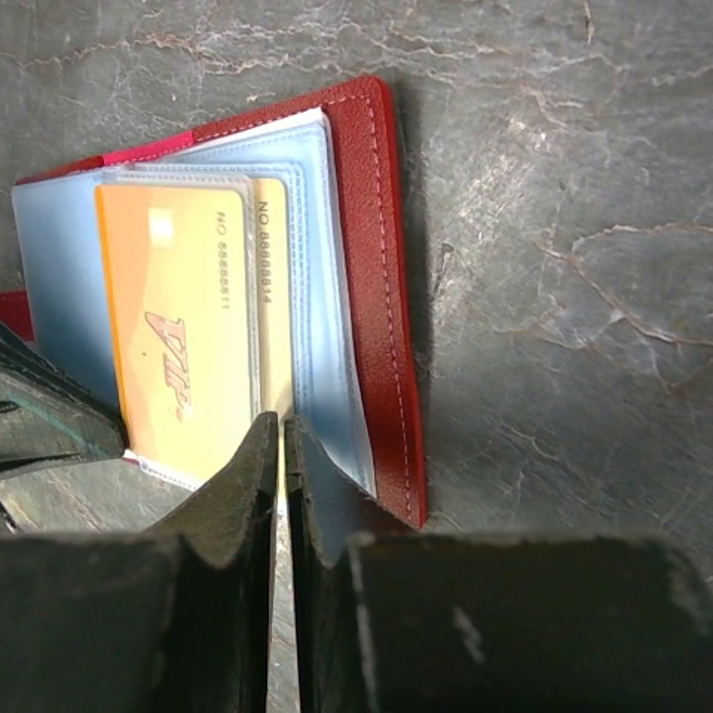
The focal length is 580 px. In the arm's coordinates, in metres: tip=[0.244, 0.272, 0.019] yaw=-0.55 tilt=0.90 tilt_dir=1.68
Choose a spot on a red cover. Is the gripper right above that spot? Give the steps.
Red cover: at (358, 104)
Going straight down, the gripper lands at: (306, 416)
Error right in the picture ≈ 0.021 m
Error up in the picture ≈ 0.074 m
Picture right, in the arm's axes = (cos(yaw), sin(yaw)) = (cos(-0.55), sin(-0.55)) = (0.853, -0.523)
Picture up, in the arm's axes = (-sin(yaw), cos(yaw)) = (0.523, 0.853)
Move = error right · picture right + error up · picture up = 0.021 · (0.853, -0.523) + 0.074 · (0.523, 0.853) = (0.057, 0.052) m
New position = tip + move = (0.244, 0.272) + (0.057, 0.052) = (0.301, 0.324) m
Length of the move = √(0.057² + 0.052²) = 0.077 m
Lined up (within 0.02 m)? 0.077 ≥ 0.02, so no
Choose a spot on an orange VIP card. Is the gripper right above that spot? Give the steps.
Orange VIP card: at (170, 238)
Going straight down, the gripper lands at: (306, 416)
Error right in the picture ≈ -0.034 m
Error up in the picture ≈ 0.047 m
Picture right, in the arm's axes = (cos(yaw), sin(yaw)) = (cos(-0.55), sin(-0.55)) = (0.853, -0.523)
Picture up, in the arm's axes = (-sin(yaw), cos(yaw)) = (0.523, 0.853)
Move = error right · picture right + error up · picture up = -0.034 · (0.853, -0.523) + 0.047 · (0.523, 0.853) = (-0.004, 0.058) m
New position = tip + move = (0.244, 0.272) + (-0.004, 0.058) = (0.240, 0.330) m
Length of the move = √((-0.004)² + 0.058²) = 0.058 m
Lined up (within 0.02 m)? 0.058 ≥ 0.02, so no
